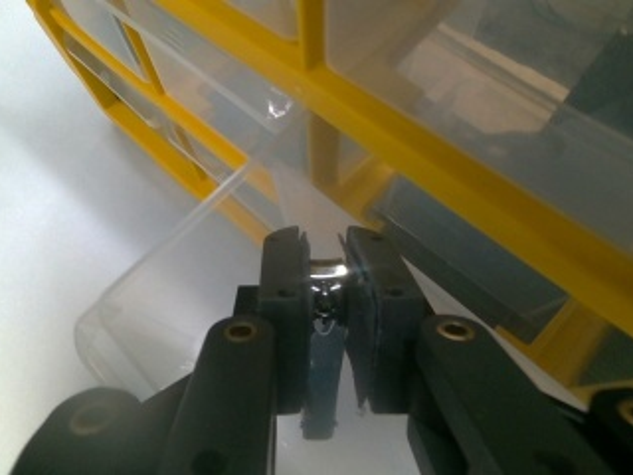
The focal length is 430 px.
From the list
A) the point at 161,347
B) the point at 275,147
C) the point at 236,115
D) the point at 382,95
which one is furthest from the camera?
the point at 161,347

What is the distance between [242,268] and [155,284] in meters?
0.07

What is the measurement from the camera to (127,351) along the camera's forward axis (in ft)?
0.97

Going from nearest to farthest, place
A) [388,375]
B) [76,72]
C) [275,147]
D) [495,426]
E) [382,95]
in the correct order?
[495,426] < [388,375] < [382,95] < [275,147] < [76,72]

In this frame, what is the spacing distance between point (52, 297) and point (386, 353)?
325 millimetres

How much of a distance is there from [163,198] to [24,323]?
14.2cm

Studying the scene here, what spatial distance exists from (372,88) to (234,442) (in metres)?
0.09

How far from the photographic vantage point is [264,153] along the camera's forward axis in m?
0.14

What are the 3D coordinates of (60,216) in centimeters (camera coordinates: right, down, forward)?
(-21.7, -1.8, 34.8)

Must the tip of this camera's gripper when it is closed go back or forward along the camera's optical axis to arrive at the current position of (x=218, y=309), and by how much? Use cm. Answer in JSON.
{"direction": "forward", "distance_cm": 19.5}

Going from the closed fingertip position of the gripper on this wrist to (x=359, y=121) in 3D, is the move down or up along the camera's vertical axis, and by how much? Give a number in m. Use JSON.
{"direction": "up", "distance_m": 0.037}

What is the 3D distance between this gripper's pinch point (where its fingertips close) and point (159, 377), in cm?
22.7

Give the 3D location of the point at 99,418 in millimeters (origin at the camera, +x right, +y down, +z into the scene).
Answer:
(-29, 24, 54)

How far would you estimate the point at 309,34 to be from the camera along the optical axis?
0.11 meters

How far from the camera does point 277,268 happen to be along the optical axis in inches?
3.46

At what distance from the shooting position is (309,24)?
0.350 ft

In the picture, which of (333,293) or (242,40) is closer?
(333,293)

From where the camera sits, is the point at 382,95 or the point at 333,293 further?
the point at 382,95

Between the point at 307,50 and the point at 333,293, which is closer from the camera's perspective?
the point at 333,293

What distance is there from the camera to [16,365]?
29.9cm

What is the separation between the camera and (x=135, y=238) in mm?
338

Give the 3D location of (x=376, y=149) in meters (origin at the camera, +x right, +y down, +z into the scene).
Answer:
(0.016, -0.023, 0.116)

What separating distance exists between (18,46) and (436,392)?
54.7 cm

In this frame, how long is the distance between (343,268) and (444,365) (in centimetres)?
3.6

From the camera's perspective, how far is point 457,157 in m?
0.11

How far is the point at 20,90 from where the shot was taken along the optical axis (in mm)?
407

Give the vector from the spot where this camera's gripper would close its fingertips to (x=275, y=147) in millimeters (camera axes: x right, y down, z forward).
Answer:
(-14, -36, 29)
